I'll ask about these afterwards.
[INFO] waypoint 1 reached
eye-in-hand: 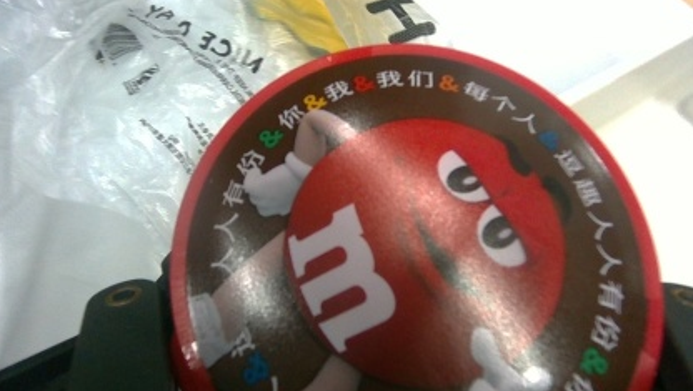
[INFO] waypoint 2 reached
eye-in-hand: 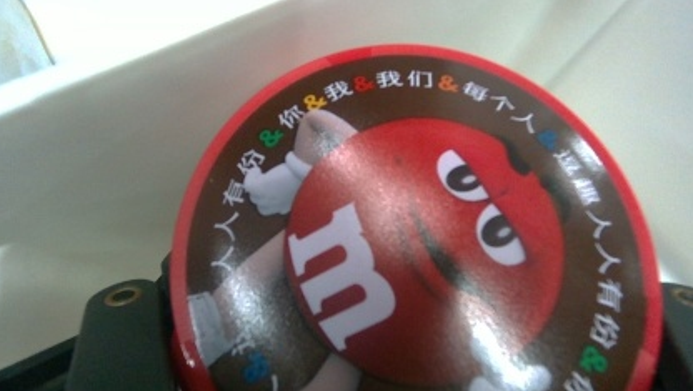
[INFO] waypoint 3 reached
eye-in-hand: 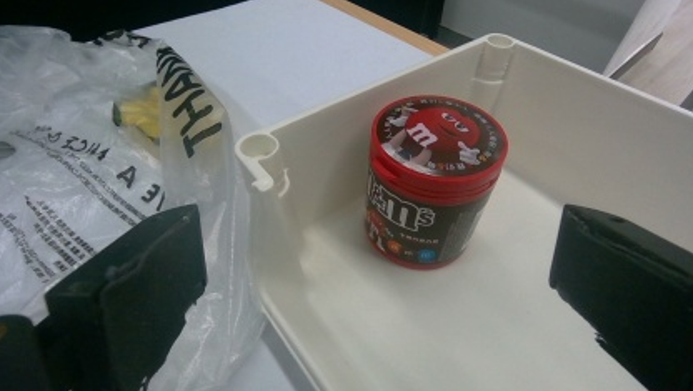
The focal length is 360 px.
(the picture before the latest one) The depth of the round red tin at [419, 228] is 6.0 cm.
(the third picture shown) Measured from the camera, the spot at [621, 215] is 21.5 cm away.
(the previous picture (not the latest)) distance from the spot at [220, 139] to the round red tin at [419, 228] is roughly 3.7 cm
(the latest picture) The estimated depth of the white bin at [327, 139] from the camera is 18.7 cm.
